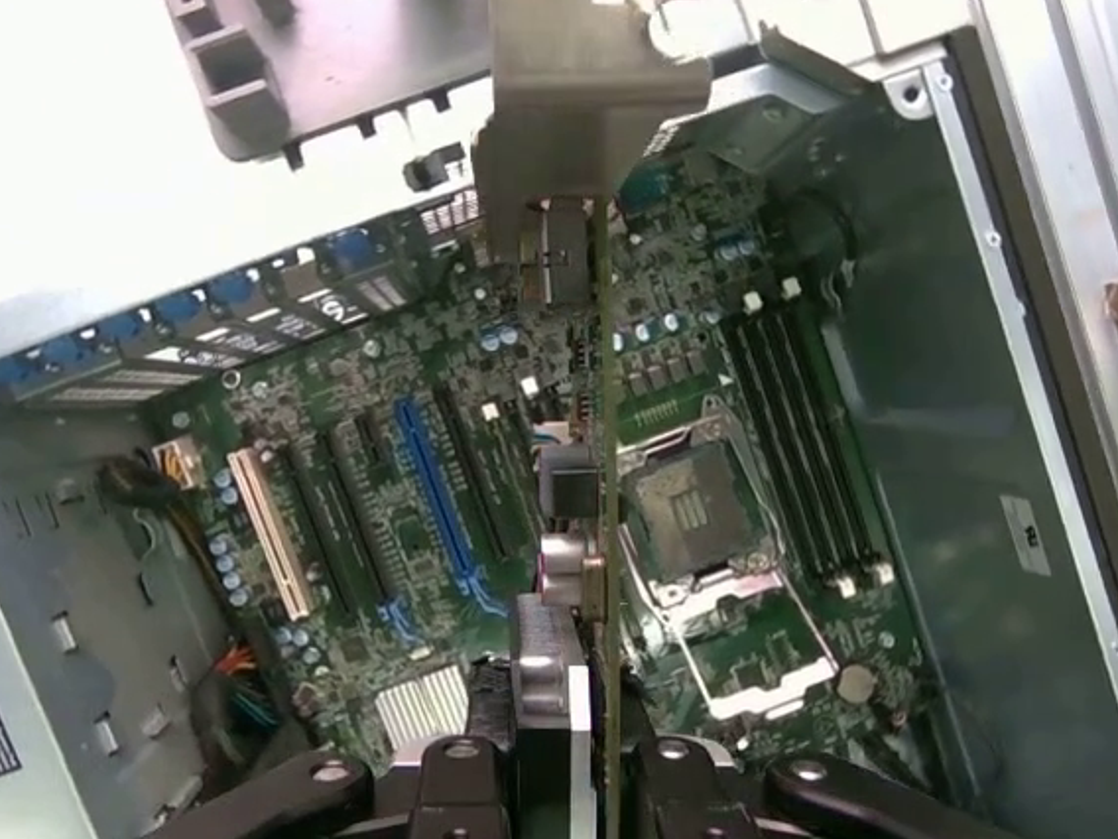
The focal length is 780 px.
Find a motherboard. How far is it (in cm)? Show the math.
Position in the image: (353, 465)
Endpoints: (232, 617), (854, 443)
Apparent size = √((854 - 232)² + (617 - 443)²) = 646 px
Physical size ≈ 32.5 cm
Depth = focal length · physical size / apparent size = 780 · 32.5 / 646 = 39.2 cm
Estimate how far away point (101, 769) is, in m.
0.26
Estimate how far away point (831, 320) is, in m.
0.38
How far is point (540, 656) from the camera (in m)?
0.12
